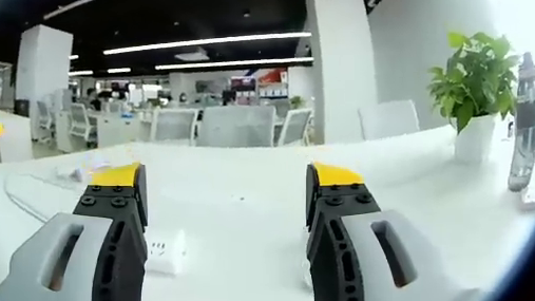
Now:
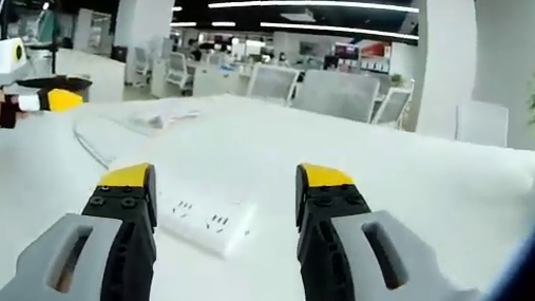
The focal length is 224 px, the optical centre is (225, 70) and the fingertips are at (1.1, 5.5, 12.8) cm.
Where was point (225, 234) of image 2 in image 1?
[166, 257]
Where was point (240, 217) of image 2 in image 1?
[172, 241]
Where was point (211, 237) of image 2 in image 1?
[156, 260]
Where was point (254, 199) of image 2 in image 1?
[182, 228]
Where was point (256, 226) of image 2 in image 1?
[193, 248]
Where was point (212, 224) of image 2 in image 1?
[154, 249]
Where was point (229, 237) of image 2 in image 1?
[171, 259]
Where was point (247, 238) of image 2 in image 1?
[187, 259]
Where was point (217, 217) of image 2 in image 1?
[156, 243]
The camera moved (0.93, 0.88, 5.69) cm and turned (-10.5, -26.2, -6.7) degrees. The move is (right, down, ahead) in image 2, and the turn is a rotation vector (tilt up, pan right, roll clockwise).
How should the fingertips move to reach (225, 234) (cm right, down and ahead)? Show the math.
Same point in image 1: (166, 257)
Lens distortion: too large to triangulate
Depth by eye ≈ 19.0 cm
Right of the camera ≈ 0.0 cm
Down from the camera ≈ 17.4 cm
Offset = (right, down, depth) - fingertips = (0.0, 17.4, 19.0) - (1.1, 5.5, 12.8) = (-1.1, 11.9, 6.2) cm
Between the fingers? no
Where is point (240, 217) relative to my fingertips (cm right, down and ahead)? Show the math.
Same point in image 1: (172, 241)
Lens distortion: too large to triangulate
Depth by eye ≈ 22.8 cm
Right of the camera ≈ 1.8 cm
Down from the camera ≈ 17.8 cm
Offset = (right, down, depth) - fingertips = (1.8, 17.8, 22.8) - (1.1, 5.5, 12.8) = (0.7, 12.3, 10.0) cm
Between the fingers? no
